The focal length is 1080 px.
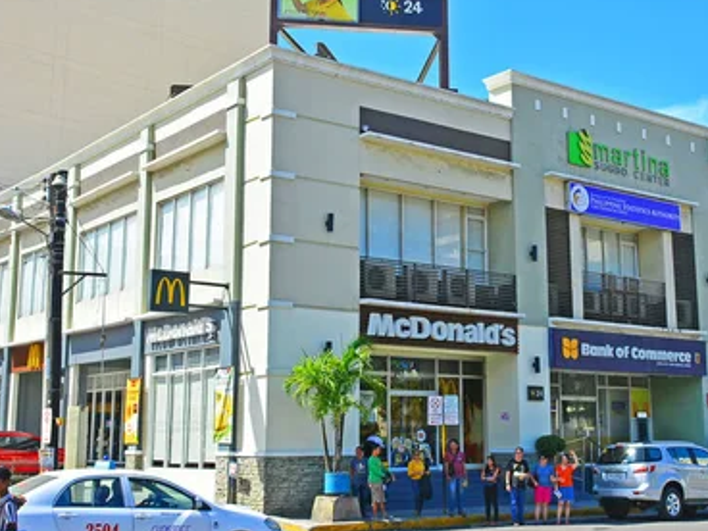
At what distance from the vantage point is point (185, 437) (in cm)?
2686

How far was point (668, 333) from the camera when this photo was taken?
1271 inches

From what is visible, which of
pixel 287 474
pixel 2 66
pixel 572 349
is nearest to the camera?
pixel 287 474

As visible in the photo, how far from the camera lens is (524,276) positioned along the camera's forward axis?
2890cm

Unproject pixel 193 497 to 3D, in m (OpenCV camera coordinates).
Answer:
(-2.12, 3.07, 14.60)

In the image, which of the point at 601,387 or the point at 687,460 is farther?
the point at 601,387

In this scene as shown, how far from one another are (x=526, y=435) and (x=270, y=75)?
11272mm

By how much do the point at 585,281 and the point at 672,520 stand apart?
883cm

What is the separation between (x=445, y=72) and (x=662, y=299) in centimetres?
990

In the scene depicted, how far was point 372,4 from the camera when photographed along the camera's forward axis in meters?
29.9

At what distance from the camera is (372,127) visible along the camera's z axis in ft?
86.6

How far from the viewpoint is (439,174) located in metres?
27.8

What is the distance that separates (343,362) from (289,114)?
590 centimetres

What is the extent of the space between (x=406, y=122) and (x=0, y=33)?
101 feet

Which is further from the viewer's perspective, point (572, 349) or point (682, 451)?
point (572, 349)

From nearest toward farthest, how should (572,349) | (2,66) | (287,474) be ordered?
(287,474)
(572,349)
(2,66)

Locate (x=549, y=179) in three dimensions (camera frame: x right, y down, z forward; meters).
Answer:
(5.49, -2.41, 30.20)

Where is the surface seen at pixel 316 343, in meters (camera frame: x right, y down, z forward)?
(-0.84, 1.75, 24.51)

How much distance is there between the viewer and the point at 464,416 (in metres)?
28.7

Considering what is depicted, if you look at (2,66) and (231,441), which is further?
(2,66)

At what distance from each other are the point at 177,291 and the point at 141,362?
421 cm

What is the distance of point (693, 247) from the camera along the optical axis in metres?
33.7

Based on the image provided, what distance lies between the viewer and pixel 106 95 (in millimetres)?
53698
